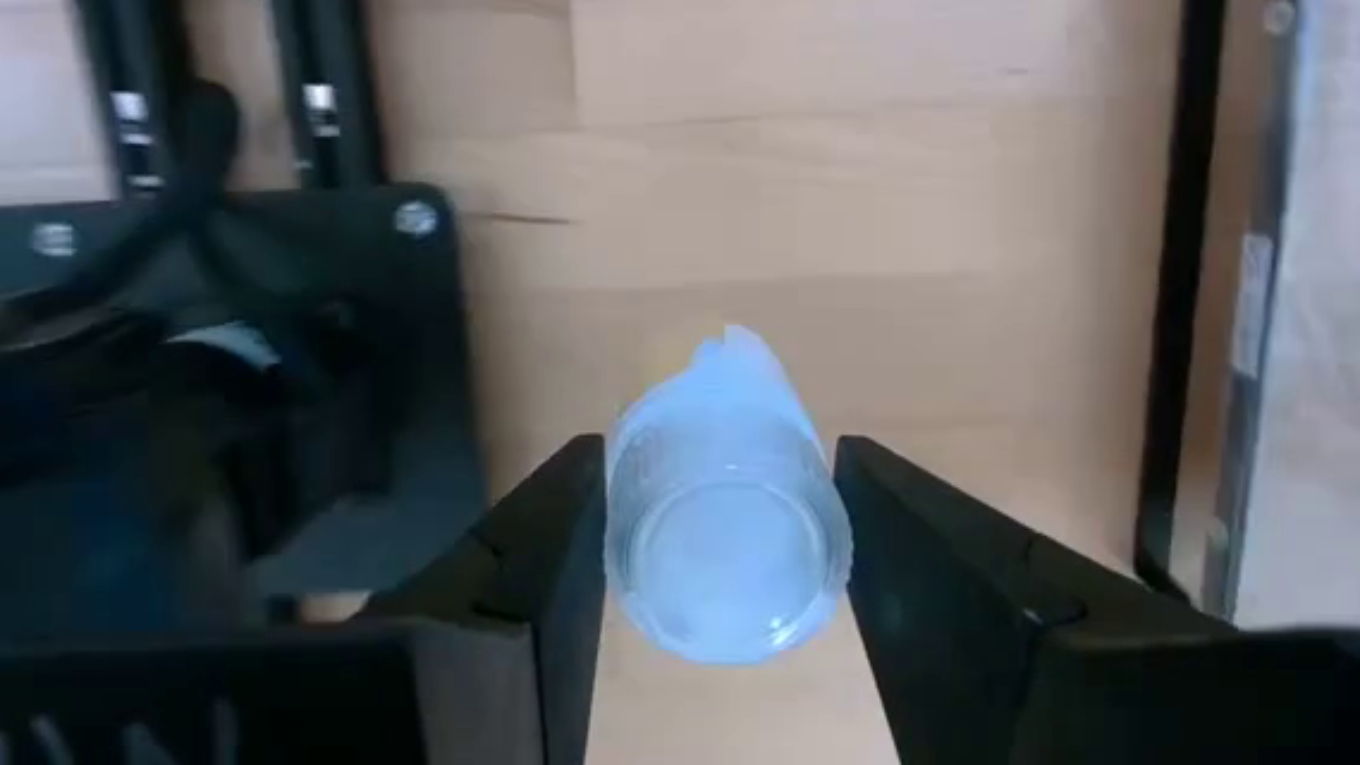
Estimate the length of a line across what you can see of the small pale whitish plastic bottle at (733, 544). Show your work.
True size ≈ 3.9 cm
Edges: (650, 392), (788, 646)
Apparent size = √((788 − 650)² + (646 − 392)²) = 289 px
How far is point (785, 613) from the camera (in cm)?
9.6
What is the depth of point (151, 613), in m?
0.11
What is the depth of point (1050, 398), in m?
0.24
